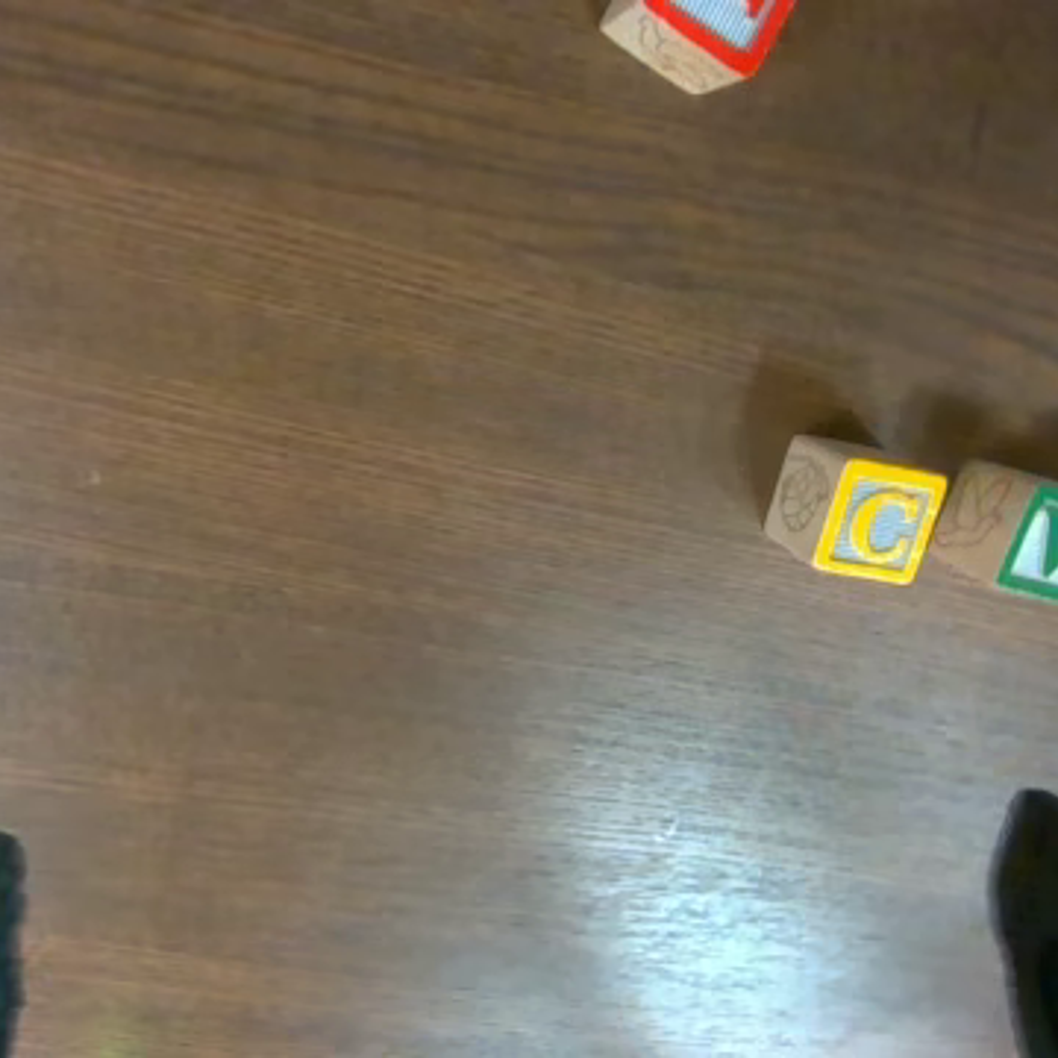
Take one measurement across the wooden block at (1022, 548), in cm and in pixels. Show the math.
Actual size: about 3.1 cm
Edge pixels: (1008, 592), (1044, 480)
Size in the image = sqrt((1044 - 1008)^2 + (592 - 480)^2) = 118 px
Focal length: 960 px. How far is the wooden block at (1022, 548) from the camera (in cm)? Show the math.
Distance = focal length * actual size / size in the image = 960 * 3.1 / 118 = 25.2 cm
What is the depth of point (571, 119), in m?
0.231
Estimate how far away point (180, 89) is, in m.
0.218
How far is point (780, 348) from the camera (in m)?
0.256
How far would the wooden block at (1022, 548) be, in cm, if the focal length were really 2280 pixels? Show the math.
Distance = focal length * actual size / size in the image = 2280 * 3.1 / 118 = 59.9 cm
